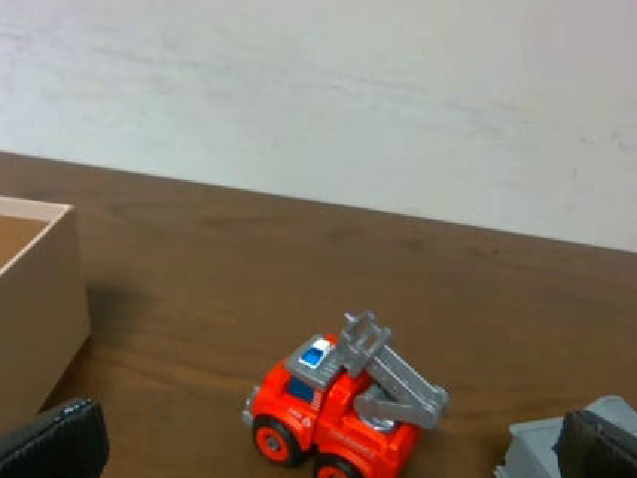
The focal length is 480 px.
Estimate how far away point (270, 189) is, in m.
0.615
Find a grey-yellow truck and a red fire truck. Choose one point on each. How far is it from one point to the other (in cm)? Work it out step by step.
Grey-yellow truck: at (538, 463), depth: about 23.6 cm
Red fire truck: at (340, 410), depth: about 25.3 cm
Difference in the image plane: about 9.9 cm
Depth difference = 25.3 - 23.6 = 1.7 cm
Straight-line distance = sqrt(difference in the image plane^2 + depth difference^2) = sqrt(9.9^2 + 1.7^2) = 10.0 cm
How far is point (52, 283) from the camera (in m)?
0.288
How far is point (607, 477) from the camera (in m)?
0.079
